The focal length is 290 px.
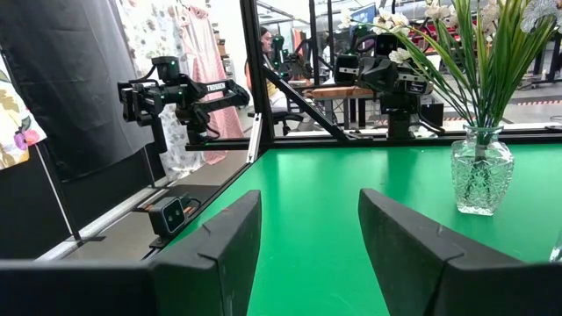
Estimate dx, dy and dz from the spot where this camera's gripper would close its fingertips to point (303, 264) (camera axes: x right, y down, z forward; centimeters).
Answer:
(1.8, 11.9, 25.0)

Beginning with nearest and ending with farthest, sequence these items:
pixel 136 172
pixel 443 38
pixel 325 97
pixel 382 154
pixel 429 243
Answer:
pixel 429 243 < pixel 443 38 < pixel 382 154 < pixel 325 97 < pixel 136 172

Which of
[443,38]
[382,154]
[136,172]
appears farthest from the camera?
[136,172]

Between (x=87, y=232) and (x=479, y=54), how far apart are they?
3.034 metres

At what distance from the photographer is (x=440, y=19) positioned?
36.9 centimetres

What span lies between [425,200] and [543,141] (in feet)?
1.316

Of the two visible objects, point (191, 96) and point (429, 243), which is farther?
point (191, 96)

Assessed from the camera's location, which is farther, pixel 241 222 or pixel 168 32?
pixel 168 32

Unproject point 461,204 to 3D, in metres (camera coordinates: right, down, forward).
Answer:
(0.270, 0.073, 0.420)

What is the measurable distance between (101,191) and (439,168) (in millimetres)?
2949

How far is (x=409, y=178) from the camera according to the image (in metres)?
0.547

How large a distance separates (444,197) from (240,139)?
621 mm

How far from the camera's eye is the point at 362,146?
759 millimetres

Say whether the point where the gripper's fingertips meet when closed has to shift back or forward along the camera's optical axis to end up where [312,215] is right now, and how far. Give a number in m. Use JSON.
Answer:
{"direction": "forward", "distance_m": 0.359}

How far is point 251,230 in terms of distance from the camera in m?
0.084

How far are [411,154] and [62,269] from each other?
0.715m

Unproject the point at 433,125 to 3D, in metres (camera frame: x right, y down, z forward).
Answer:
(0.403, -0.082, 0.745)

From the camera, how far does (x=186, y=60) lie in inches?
136.75

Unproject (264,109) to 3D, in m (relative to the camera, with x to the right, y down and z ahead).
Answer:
(-0.046, -0.134, 0.814)

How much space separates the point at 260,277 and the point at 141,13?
3.432 meters

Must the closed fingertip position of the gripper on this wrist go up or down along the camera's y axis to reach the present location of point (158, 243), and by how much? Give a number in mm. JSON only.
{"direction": "down", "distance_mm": 112}

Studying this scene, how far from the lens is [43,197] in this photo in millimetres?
2136

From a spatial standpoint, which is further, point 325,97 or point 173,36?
point 173,36

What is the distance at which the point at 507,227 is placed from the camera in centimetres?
37.6

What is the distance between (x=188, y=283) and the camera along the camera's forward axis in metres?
0.044

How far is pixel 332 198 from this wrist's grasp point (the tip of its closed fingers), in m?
0.414

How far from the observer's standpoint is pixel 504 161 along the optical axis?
369 mm
